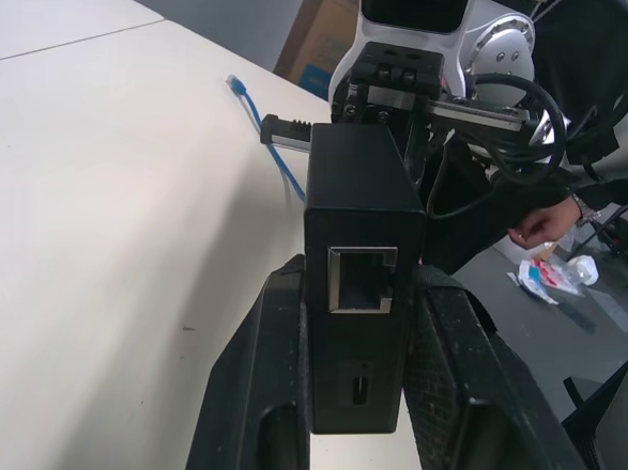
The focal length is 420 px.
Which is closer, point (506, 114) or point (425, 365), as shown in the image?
point (425, 365)

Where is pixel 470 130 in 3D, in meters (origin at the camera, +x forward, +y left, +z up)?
(0.178, -0.066, 0.044)

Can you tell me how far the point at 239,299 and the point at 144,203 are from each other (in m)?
0.093

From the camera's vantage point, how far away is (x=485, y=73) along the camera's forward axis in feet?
0.851

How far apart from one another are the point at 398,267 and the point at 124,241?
21.1 cm

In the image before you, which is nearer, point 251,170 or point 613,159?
point 613,159

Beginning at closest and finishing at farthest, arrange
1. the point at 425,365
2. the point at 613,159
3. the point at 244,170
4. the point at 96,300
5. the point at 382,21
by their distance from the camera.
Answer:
the point at 425,365
the point at 382,21
the point at 96,300
the point at 613,159
the point at 244,170

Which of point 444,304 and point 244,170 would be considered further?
point 244,170

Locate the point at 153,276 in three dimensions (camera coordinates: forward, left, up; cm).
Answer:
(23.8, 9.0, -2.3)

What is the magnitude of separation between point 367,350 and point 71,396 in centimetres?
14.9

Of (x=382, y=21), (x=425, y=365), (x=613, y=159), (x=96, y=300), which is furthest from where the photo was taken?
(x=613, y=159)

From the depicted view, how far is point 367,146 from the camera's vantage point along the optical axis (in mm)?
100

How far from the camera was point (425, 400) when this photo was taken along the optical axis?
73 mm

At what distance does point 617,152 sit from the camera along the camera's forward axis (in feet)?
0.958

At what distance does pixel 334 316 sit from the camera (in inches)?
3.11

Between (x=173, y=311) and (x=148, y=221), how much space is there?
0.072 metres

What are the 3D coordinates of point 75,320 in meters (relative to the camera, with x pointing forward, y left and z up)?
(0.197, 0.111, -0.040)

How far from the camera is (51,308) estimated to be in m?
0.196

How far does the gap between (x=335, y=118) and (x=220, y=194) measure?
0.539 feet

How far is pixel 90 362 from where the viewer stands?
186mm

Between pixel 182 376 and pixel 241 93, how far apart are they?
14.35 inches

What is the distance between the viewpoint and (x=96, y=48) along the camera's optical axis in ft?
1.376

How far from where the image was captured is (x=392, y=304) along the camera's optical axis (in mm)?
78
